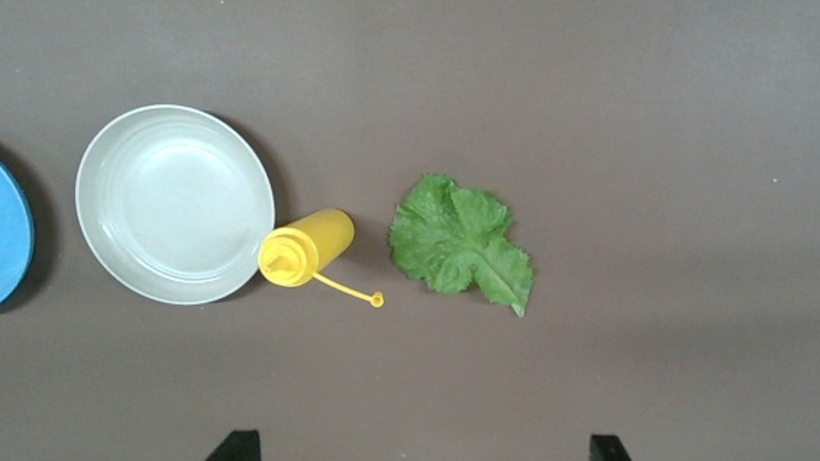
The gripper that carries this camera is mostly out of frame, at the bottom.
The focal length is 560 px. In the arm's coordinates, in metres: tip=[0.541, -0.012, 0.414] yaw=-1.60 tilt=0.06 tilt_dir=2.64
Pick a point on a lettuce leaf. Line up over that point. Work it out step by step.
Lettuce leaf: at (462, 242)
Where the gripper would land: (463, 235)
Gap right in the picture ≈ 0.000 m
Gap up in the picture ≈ -0.007 m
Picture right, in the arm's axes = (cos(yaw), sin(yaw)) = (cos(-1.60), sin(-1.60)) = (-0.029, -1.000)
Picture up, in the arm's axes = (-sin(yaw), cos(yaw)) = (1.000, -0.029)
Move = gap right · picture right + gap up · picture up = 0.000 · (-0.029, -1.000) + (-0.007) · (1.000, -0.029) = (-0.007, 0.000) m
Goal = tip + move = (0.541, -0.012) + (-0.007, 0.000) = (0.534, -0.012) m
Distance to move = √((-0.007)² + 0.000²) = 0.007 m
Lined up before moving (within 0.02 m)? 0.007 < 0.02, so yes
